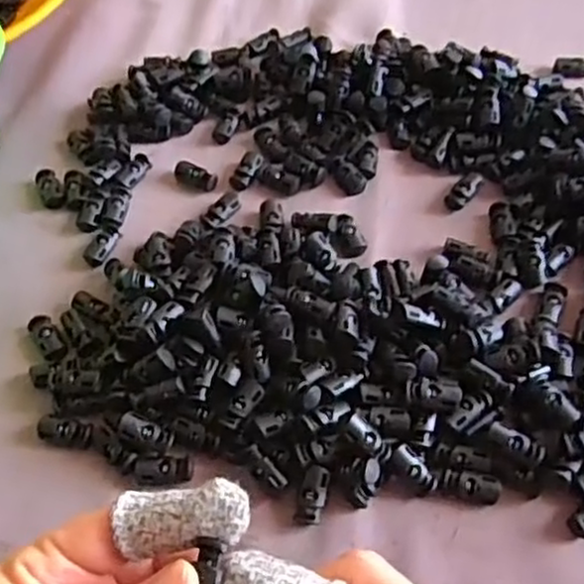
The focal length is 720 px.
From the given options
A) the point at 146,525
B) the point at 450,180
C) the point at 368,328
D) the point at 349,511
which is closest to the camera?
the point at 146,525

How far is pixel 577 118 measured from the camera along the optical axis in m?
0.457

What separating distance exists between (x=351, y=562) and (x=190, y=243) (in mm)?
230

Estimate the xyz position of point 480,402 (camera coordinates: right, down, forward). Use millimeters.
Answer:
(93, 55, 355)

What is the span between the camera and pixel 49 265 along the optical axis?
0.425 meters

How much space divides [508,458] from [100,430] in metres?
0.201

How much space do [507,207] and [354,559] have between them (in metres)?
0.269

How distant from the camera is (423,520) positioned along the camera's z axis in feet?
1.116

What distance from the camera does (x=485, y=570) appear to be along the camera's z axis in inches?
12.84

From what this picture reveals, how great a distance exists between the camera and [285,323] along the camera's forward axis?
36.2 centimetres

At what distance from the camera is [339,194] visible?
453 mm

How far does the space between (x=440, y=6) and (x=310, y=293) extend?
1.024 ft

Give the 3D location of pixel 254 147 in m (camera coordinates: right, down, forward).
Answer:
(-0.025, -0.095, 0.477)

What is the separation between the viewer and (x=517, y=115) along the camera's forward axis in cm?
46.3

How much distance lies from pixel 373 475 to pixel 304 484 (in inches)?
1.29

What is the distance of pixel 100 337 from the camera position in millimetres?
387

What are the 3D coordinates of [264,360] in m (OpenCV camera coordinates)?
(-0.014, 0.035, 0.365)

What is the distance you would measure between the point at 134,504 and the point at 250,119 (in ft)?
1.042

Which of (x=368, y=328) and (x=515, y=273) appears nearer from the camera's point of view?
(x=368, y=328)

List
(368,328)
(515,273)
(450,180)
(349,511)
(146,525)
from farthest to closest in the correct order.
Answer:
1. (450,180)
2. (515,273)
3. (368,328)
4. (349,511)
5. (146,525)

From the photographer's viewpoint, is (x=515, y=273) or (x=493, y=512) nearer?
(x=493, y=512)

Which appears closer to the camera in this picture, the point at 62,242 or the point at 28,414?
the point at 28,414

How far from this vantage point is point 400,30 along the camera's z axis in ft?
1.782
